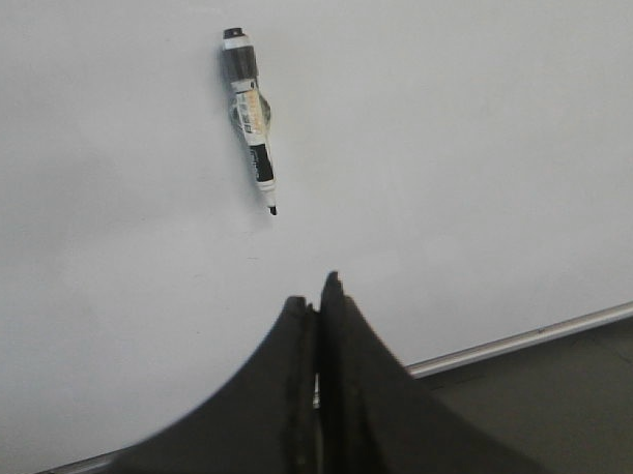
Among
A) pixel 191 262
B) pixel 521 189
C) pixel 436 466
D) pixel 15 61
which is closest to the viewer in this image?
pixel 436 466

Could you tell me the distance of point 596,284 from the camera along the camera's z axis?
0.51m

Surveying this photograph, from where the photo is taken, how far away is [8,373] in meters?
0.43

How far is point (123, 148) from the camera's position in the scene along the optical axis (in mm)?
377

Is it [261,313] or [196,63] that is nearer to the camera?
[196,63]

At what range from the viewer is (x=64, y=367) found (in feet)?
1.45

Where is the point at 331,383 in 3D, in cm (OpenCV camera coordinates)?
(0.3, 2.7, 9.6)

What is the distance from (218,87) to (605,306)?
0.44 m

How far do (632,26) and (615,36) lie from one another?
1.6 cm

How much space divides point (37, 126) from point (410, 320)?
1.155 feet

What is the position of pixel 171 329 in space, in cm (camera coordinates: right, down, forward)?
(-12.5, 8.0, 44.6)

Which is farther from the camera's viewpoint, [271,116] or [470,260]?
[470,260]

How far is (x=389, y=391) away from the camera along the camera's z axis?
78 mm

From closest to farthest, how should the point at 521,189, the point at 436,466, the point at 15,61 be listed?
1. the point at 436,466
2. the point at 15,61
3. the point at 521,189

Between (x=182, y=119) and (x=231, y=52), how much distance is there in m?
0.07

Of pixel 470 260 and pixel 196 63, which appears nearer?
pixel 196 63

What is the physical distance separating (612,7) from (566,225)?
18.9 cm

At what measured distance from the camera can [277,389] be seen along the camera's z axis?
79 mm

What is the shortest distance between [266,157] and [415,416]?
12.55 inches

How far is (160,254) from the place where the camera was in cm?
41.6

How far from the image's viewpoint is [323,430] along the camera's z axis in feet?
0.33

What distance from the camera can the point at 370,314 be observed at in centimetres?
47.9

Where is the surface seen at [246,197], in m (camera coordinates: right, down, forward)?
(-0.057, -0.032, 0.410)
